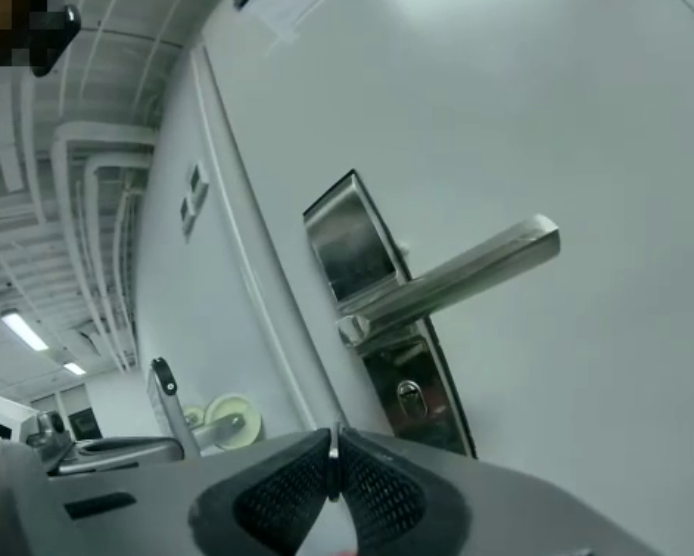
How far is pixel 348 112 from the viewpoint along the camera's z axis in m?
0.20

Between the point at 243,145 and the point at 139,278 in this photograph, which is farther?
the point at 139,278

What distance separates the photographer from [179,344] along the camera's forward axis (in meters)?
0.77

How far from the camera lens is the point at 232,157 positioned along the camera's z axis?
1.131 feet

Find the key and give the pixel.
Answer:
(332, 452)

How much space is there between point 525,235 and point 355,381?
194 millimetres

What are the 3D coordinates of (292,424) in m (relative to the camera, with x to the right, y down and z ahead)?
(-0.098, 0.257, 0.337)

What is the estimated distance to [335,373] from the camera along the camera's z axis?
0.23 m

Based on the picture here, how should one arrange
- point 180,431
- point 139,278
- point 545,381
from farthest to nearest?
point 139,278 → point 180,431 → point 545,381

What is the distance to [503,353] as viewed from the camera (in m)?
0.14

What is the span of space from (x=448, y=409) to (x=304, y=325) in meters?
0.19

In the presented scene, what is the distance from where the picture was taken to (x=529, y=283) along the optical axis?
0.13 metres

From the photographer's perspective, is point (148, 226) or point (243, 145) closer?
point (243, 145)

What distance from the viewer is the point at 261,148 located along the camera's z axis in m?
0.27

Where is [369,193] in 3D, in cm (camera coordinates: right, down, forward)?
(1.9, -7.3, 19.3)

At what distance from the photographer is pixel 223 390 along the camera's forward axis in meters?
0.52

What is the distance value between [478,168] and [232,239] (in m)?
0.36

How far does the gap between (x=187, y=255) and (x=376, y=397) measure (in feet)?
2.07
